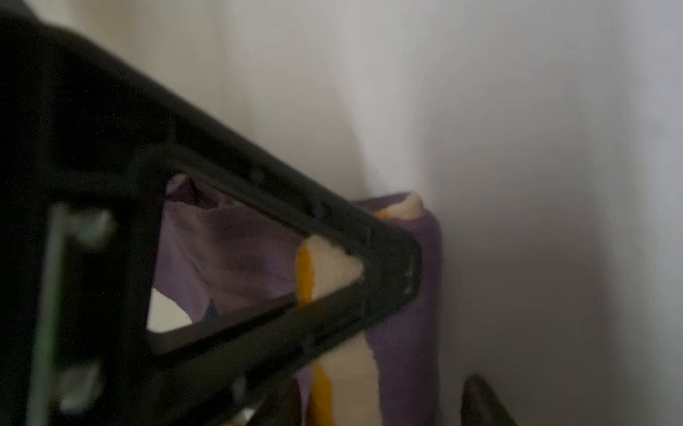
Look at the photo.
> I'm trying to figure out if the point at <601, 290> or the point at <404, 185> is closer to the camera. Which?
the point at <601, 290>
> Find the depth of the point at <513, 144>. Give it in meters.
around 0.076 m
> Find out if the point at <626, 202> is farther than 0.14 m from the camera
True or false?
false
> What distance is the point at <608, 190> from the camera at (meters)?
around 0.065 m
> Quick one: depth of the point at <567, 296> (meters)?
around 0.074 m
> Distance between the point at <608, 190> and the point at <619, 159> please
Give it in meters.
around 0.006 m
